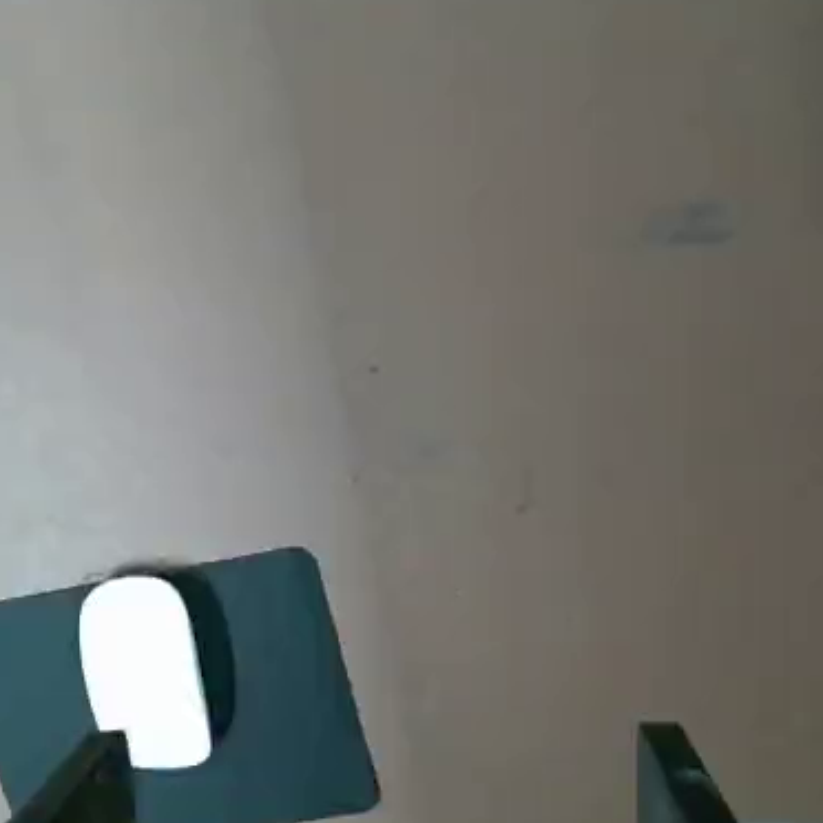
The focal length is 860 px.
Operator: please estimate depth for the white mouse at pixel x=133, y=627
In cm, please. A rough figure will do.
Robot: Around 43 cm.
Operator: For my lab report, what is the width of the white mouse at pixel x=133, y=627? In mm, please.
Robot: Around 59 mm.
